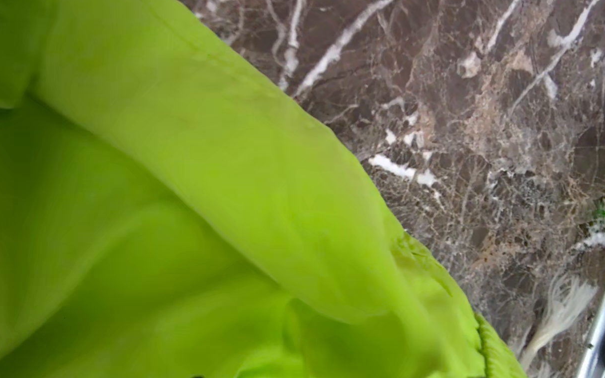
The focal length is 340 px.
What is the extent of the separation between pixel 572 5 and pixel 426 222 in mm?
163

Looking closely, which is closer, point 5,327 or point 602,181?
point 5,327

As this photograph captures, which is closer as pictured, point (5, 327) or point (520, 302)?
point (5, 327)

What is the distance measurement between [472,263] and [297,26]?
150mm

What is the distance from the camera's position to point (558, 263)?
7.14 inches

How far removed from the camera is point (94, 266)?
0.145 meters

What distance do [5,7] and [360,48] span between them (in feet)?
0.476

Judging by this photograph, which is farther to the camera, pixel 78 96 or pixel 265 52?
pixel 265 52

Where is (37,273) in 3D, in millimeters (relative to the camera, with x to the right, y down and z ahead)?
(-101, 31, 141)

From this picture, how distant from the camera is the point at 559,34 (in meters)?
0.193

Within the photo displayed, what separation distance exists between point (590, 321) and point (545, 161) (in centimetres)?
9.5

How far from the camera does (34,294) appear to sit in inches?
5.50

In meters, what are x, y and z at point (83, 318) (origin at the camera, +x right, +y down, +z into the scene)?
(-0.087, 0.049, 0.145)

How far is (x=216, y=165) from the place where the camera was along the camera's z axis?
0.441 ft

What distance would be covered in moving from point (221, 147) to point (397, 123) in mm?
93

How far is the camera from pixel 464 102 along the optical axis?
182 mm

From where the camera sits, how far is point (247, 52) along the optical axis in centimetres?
17.0

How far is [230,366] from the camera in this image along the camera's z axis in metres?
0.144

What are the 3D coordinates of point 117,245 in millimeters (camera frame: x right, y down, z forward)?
(-74, 22, 147)

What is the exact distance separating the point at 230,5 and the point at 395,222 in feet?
0.414

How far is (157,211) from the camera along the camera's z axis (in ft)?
0.491
